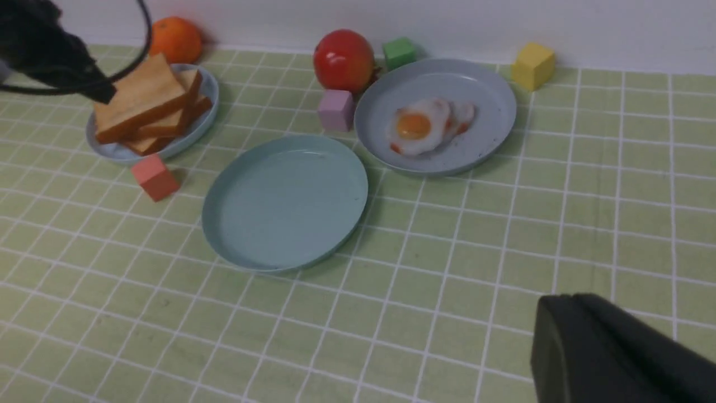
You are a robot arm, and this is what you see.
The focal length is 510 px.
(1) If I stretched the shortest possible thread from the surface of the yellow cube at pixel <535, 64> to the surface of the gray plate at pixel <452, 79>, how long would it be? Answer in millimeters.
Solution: 17 mm.
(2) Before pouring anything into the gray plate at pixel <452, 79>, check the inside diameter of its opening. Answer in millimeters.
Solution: 172 mm.
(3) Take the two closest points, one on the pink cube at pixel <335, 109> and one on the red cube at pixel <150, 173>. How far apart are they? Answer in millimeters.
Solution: 186 mm.
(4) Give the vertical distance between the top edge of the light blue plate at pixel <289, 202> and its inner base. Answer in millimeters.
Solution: 13 mm.
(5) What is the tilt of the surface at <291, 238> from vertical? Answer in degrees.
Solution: 89 degrees.
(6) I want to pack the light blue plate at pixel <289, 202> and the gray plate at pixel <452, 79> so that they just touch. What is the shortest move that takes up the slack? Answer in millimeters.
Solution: 22 mm.
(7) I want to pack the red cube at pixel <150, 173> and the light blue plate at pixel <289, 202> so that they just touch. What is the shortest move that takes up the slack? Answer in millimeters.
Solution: 54 mm.
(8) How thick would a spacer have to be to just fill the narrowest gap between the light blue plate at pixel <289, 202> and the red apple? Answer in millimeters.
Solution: 65 mm.
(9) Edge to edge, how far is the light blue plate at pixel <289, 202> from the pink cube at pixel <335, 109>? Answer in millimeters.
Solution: 25 mm.
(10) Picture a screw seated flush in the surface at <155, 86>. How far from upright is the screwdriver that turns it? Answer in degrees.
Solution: 2 degrees.
